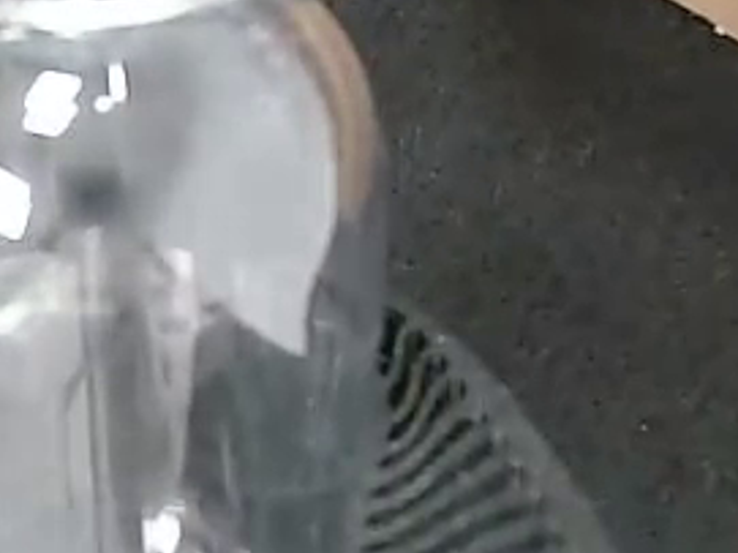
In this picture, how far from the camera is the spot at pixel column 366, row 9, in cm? ~17.5 cm
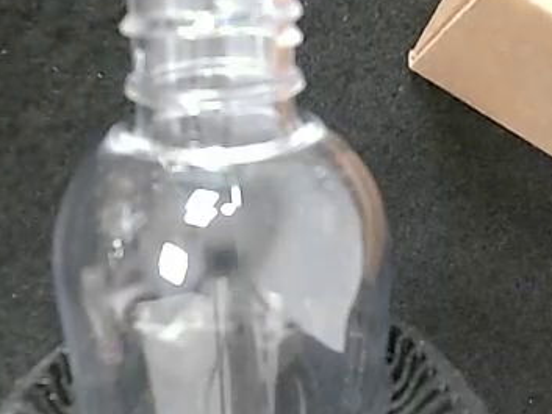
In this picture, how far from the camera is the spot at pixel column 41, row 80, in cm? ~16.6 cm
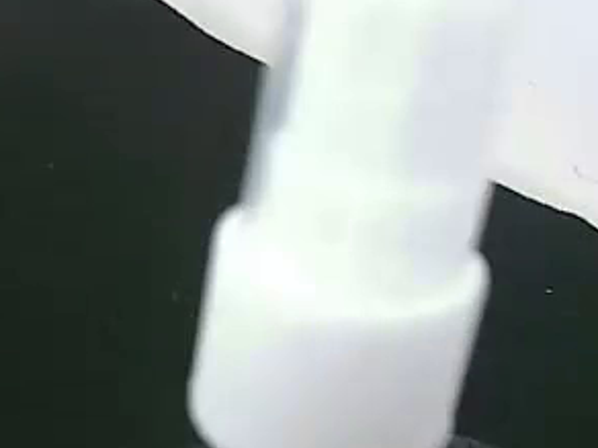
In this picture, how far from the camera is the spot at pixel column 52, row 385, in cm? ~23.2 cm
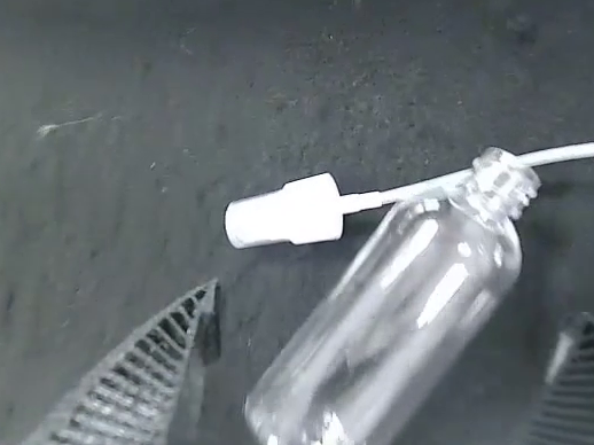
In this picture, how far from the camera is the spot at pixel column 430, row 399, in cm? ~17.1 cm
